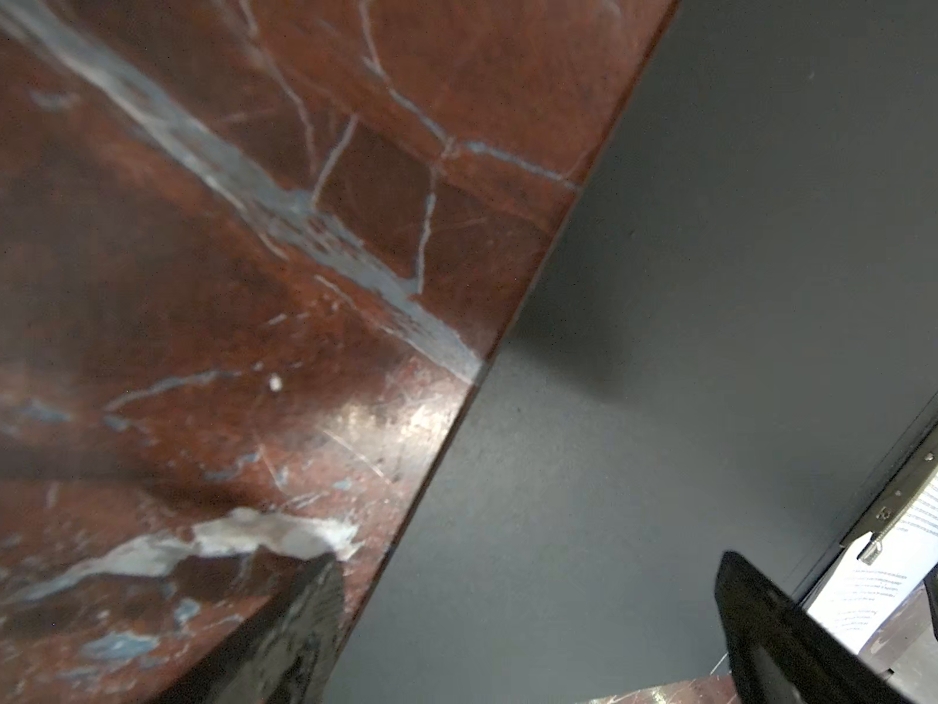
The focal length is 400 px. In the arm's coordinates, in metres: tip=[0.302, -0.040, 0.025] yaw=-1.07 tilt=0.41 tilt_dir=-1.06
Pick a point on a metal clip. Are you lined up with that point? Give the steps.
Metal clip: pixel (918, 470)
Spot straight below the gripper: (496, 518)
Error right in the picture ≈ 0.254 m
Error up in the picture ≈ -0.073 m, ignoring height (the point only appears above the landing spot because of the viewpoint)
Picture right, in the arm's axes = (cos(yaw), sin(yaw)) = (cos(-1.07), sin(-1.07)) = (0.480, -0.877)
Picture up, in the arm's axes = (-sin(yaw), cos(yaw)) = (0.877, 0.480)
Move = error right · picture right + error up · picture up = 0.254 · (0.480, -0.877) + (-0.073) · (0.877, 0.480) = (0.058, -0.258) m
Target = tip + move = (0.302, -0.040) + (0.058, -0.258) = (0.360, -0.298) m
Length of the move = √(0.058² + (-0.258)²) = 0.264 m
Lined up (within 0.02 m)? 0.264 ≥ 0.02, so no
